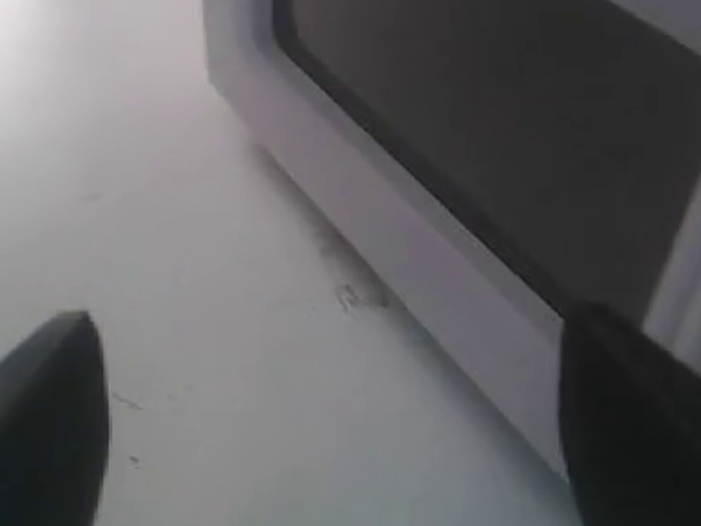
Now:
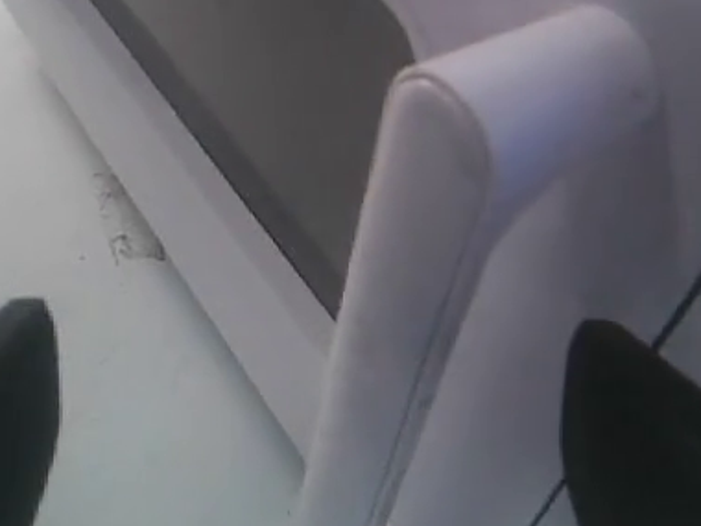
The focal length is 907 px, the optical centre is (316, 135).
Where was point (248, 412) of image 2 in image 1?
[483, 445]
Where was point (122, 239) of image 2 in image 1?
[346, 289]
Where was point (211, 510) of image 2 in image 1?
out of view
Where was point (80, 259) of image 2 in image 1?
[311, 308]
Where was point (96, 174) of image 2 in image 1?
[314, 234]
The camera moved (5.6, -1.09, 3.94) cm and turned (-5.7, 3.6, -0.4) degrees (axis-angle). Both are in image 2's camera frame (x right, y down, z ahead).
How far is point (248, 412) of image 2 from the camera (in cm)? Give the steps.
In image 1: (483, 445)
Lens distortion: small
With the camera's turn undone = (483, 445) rotated by (5.7, -3.6, 0.4) degrees = (419, 346)
Disparity in x = 419 - 248 = 171 px
Pixels from centre = 419 - 316 = 103 px
Depth = (focal length · move right - pixels from centre · move ahead) / disparity = (907 · 5.6 - 103 · 3.94) / 171 = (5079.2 - 405.82) / 171 = 4673.38 / 171 = 27.3 cm
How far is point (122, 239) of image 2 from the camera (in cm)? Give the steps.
In image 1: (346, 289)
Lens distortion: small
With the camera's turn undone = (346, 289) rotated by (5.7, -3.6, 0.4) degrees = (288, 197)
Disparity in x = 288 - 122 = 166 px
Pixels from centre = 288 - 316 = -28 px
Depth = (focal length · move right - pixels from centre · move ahead) / disparity = (907 · 5.6 - (-28) · 3.94) / 166 = (5079.2 - (-110.32)) / 166 = 5189.52 / 166 = 31.3 cm
